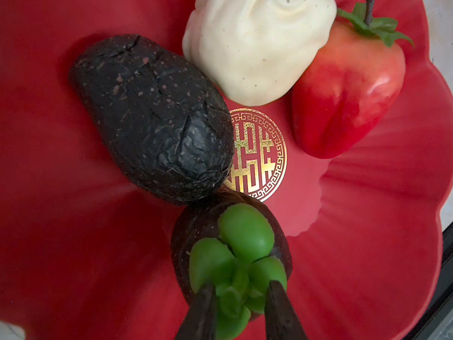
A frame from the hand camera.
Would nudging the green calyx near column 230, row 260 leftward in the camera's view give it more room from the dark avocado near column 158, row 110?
No.
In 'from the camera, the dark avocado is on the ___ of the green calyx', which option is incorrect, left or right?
Right.
